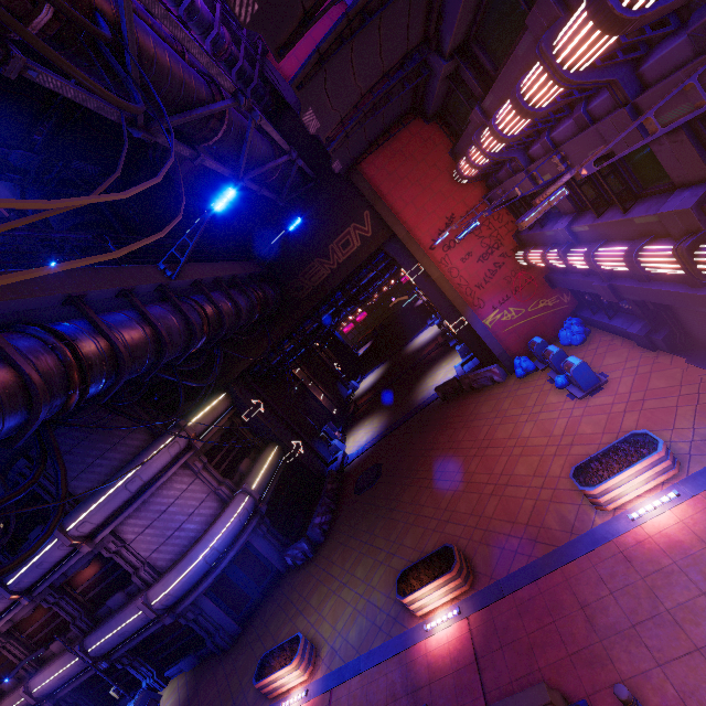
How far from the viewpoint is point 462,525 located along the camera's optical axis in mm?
12148

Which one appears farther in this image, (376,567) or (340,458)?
(340,458)

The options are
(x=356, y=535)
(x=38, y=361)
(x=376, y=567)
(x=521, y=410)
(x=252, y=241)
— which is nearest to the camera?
(x=38, y=361)

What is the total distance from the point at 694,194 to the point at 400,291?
6306 cm

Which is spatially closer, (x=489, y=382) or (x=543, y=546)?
(x=543, y=546)

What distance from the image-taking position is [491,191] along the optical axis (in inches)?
587

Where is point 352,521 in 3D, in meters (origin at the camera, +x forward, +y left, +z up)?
(17.52, 0.03, -8.35)

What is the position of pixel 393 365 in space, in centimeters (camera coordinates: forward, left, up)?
(3578, -408, -129)

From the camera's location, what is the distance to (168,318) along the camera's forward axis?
32.4 feet

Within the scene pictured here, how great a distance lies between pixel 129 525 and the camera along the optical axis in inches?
613

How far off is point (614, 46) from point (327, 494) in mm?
20509

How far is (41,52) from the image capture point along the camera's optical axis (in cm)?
367

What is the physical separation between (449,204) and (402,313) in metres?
42.1

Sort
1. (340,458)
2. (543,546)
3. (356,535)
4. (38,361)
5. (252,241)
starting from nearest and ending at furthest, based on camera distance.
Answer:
1. (38,361)
2. (543,546)
3. (356,535)
4. (252,241)
5. (340,458)

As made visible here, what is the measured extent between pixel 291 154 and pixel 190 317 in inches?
297

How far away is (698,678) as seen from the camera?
5832 mm

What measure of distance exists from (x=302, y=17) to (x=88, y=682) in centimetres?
2972

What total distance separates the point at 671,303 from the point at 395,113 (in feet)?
38.8

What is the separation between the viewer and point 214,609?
648 inches

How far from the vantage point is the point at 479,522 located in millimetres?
11742

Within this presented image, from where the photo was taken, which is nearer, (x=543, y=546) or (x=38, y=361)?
(x=38, y=361)

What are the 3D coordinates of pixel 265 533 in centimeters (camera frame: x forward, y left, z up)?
(1820, 452, -930)

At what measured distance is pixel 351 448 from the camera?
1009 inches
